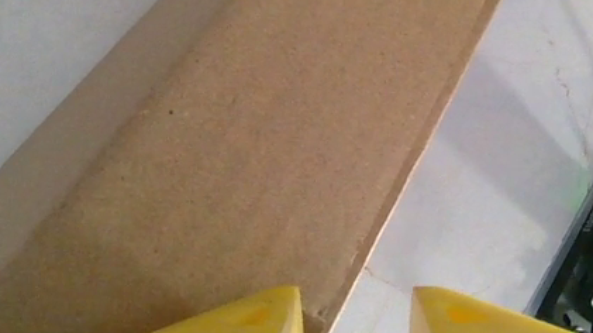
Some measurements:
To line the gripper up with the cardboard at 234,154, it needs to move 2 centimetres left.
